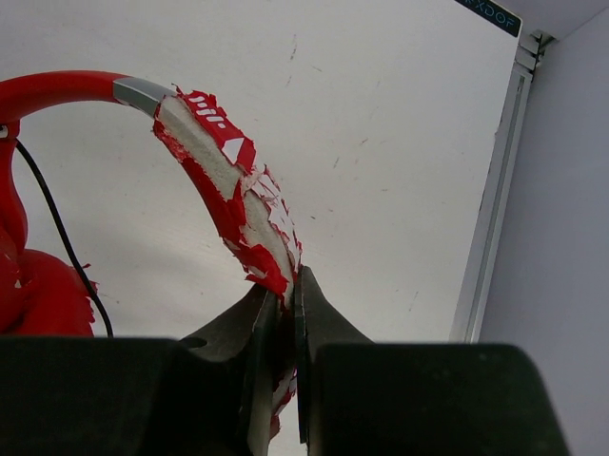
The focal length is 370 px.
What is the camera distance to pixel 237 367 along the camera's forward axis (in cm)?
6.2

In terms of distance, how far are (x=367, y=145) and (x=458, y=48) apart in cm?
20.1

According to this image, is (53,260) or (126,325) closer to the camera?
(53,260)

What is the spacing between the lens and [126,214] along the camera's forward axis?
0.346 metres

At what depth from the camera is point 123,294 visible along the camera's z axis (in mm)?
335

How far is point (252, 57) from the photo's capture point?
0.406m

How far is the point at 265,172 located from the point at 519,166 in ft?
1.652

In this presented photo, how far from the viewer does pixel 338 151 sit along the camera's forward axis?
1.360ft

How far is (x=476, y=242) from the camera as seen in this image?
45.3 centimetres

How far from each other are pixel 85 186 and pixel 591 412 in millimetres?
495

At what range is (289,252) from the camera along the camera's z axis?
11.5cm

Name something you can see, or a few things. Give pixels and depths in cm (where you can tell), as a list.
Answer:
- cups (33,285): 15.4 cm
- headband (227,190): 10.5 cm
- cord (59,228)

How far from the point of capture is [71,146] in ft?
1.125

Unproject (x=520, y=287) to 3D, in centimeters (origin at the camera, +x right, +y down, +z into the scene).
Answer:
(25.4, 6.3, 43.5)

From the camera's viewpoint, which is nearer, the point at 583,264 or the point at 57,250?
the point at 57,250

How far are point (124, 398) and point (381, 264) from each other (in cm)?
38.8

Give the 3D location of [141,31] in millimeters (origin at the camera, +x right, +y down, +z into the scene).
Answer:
(-167, -207, 377)
